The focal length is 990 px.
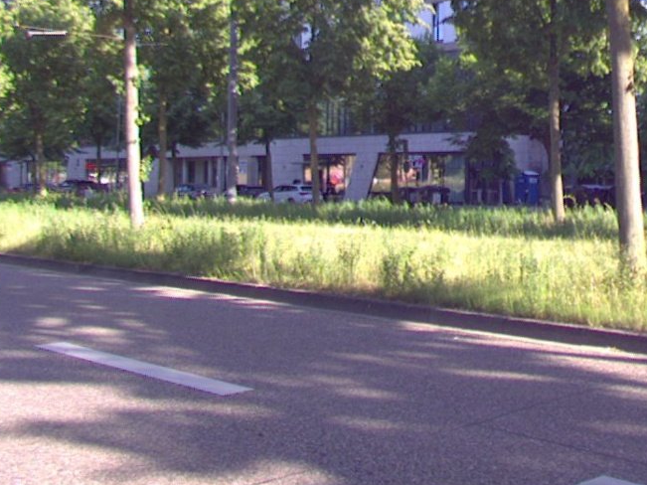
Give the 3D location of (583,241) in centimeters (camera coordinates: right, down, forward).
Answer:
(561, 2, 2089)

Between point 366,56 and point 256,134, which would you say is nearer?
point 366,56

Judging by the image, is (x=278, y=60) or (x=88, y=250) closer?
(x=88, y=250)

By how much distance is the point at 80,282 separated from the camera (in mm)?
15775

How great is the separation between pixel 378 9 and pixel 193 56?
28.8 feet

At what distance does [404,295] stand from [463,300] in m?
0.70

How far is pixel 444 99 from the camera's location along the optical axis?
40.1 metres

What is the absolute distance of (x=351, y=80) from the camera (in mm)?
30661

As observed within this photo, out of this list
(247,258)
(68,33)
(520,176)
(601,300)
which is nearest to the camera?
(601,300)

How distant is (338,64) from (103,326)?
20.2 meters

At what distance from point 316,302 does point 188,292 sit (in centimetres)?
240

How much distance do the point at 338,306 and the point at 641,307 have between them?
3.55 metres

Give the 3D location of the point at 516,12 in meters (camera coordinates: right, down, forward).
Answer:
(4.47, -5.23, 22.56)

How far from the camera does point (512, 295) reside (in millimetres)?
10108

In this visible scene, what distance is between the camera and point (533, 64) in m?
26.4

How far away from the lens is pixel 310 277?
1214 centimetres

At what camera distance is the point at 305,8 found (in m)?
33.6

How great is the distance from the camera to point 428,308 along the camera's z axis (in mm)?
10176

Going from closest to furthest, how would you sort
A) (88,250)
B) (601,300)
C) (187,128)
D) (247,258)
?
(601,300) < (247,258) < (88,250) < (187,128)

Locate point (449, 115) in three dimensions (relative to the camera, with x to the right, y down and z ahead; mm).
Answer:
(5125, -4981, 39994)

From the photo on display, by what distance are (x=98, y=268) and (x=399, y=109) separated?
104 feet

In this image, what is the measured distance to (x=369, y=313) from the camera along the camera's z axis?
10.6 metres

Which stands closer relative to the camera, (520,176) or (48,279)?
(48,279)
